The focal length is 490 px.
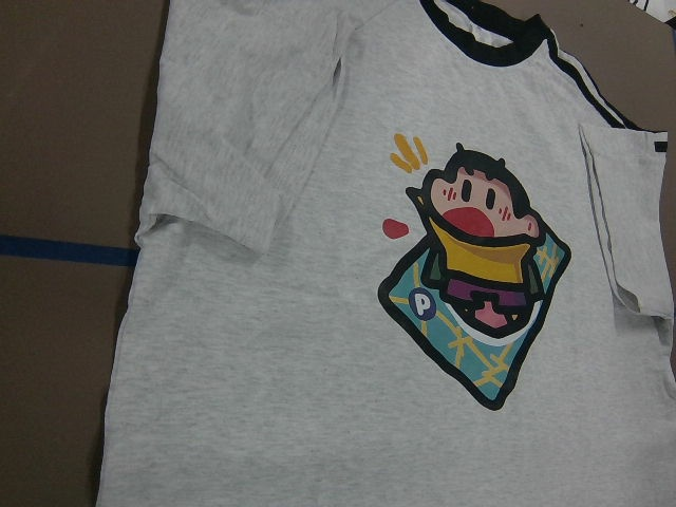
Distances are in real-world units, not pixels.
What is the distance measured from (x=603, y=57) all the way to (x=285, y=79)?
422 millimetres

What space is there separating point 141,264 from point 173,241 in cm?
2.2

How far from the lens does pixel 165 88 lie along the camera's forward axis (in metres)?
0.30

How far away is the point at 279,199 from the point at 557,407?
290 millimetres

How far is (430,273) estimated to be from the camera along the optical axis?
37.4cm

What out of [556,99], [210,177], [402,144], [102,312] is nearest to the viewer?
[102,312]

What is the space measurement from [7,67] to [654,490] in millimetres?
600

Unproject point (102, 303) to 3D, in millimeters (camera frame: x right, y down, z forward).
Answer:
(-125, 25, 260)

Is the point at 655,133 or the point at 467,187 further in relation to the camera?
the point at 655,133

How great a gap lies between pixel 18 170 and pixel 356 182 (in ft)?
0.68

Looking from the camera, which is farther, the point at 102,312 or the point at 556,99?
the point at 556,99

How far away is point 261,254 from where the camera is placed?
0.31 meters

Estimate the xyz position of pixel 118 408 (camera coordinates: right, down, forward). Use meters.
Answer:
(-0.113, 0.078, 0.253)

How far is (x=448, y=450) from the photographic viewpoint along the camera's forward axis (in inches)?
13.71

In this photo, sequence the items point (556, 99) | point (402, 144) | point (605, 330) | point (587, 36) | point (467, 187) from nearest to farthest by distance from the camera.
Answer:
point (402, 144), point (467, 187), point (605, 330), point (556, 99), point (587, 36)

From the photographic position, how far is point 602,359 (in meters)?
0.45

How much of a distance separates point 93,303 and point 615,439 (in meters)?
0.44

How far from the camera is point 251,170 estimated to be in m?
0.31

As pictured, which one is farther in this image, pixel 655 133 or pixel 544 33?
pixel 655 133

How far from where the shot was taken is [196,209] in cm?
28.8

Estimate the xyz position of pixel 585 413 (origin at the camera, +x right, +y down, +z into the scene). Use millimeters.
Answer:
(215, 137, 427)

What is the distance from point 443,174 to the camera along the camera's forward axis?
15.79 inches

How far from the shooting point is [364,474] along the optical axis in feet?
1.03
